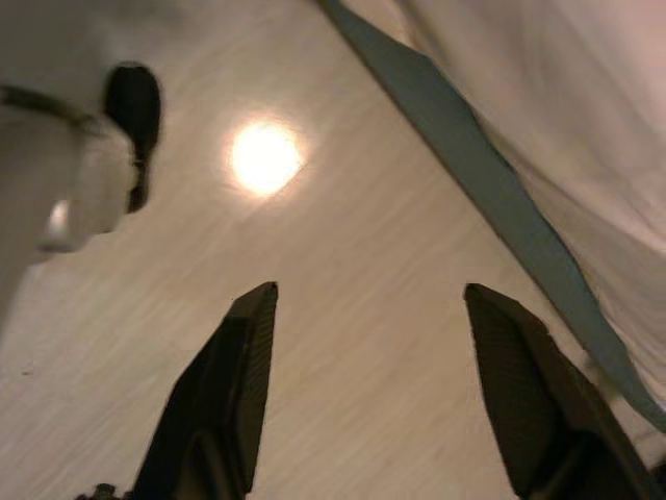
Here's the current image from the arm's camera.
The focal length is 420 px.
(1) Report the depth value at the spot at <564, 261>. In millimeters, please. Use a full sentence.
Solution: From the lens, the spot at <564, 261> is about 523 mm away.
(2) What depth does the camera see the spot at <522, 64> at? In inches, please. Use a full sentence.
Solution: From the lens, the spot at <522, 64> is about 10.4 in away.
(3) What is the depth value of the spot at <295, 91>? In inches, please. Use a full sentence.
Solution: The depth of the spot at <295, 91> is 23.0 in.
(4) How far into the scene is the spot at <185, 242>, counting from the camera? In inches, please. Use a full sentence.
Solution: In camera coordinates, the spot at <185, 242> has a depth of 24.0 in.
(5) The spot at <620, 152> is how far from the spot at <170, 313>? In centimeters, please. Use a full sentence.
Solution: The real-world distance between the spot at <170, 313> and the spot at <620, 152> is approximately 58.1 cm.
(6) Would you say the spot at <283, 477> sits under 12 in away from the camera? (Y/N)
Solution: N
